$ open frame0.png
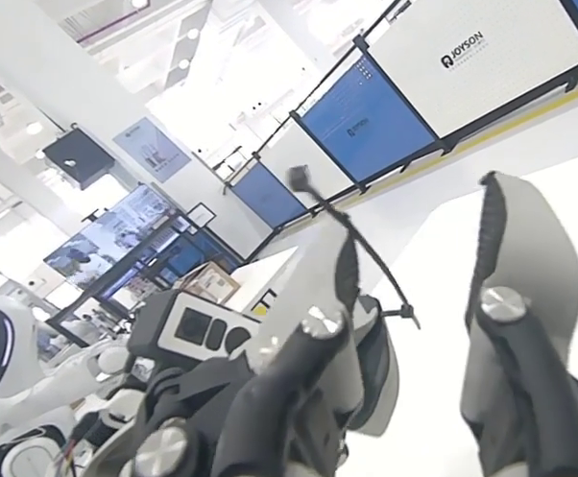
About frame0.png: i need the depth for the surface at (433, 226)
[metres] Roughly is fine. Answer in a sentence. The surface at (433, 226) sits about 0.7 meters away.
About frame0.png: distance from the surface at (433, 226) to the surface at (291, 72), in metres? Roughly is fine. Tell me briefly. Looks like 5.8 meters.
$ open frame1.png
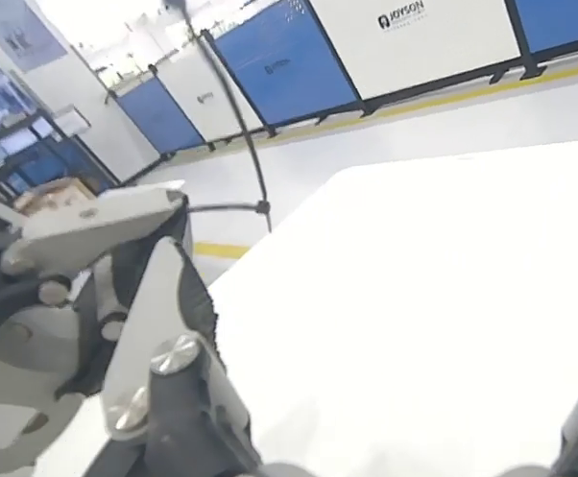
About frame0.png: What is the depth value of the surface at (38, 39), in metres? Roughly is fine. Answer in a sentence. The camera is 4.8 meters from the surface at (38, 39).
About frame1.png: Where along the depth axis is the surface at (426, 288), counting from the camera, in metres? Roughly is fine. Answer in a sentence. Its depth is about 0.4 meters.
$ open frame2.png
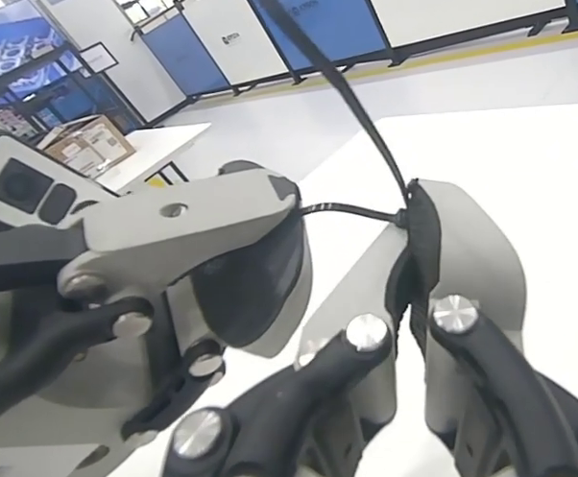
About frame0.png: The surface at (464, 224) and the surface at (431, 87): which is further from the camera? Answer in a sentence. My answer is the surface at (431, 87).
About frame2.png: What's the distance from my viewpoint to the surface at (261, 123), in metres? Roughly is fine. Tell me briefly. Depth: 3.4 meters.
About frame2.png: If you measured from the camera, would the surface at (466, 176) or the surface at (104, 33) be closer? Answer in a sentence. The surface at (466, 176) is the nearer one.
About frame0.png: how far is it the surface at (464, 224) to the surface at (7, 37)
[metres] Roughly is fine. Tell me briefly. Just about 5.2 meters.
